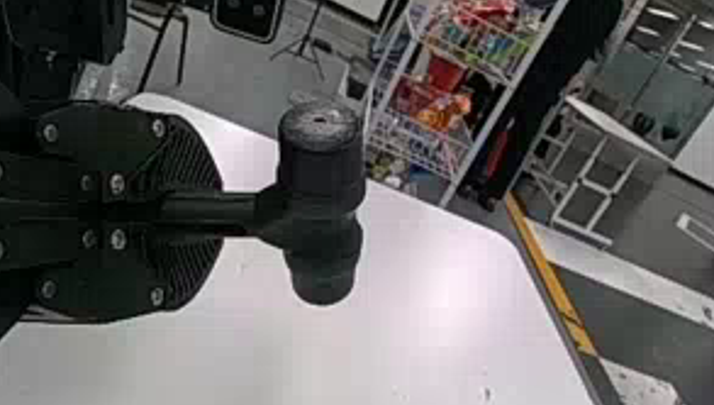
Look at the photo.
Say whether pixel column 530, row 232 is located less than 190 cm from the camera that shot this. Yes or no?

No

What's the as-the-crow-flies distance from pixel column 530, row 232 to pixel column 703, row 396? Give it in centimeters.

126.7 cm

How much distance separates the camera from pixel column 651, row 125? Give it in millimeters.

5867 mm

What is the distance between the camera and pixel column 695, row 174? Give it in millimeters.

5927 mm

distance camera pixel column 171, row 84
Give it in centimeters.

293.6 cm

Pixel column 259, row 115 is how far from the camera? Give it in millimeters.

3079 mm

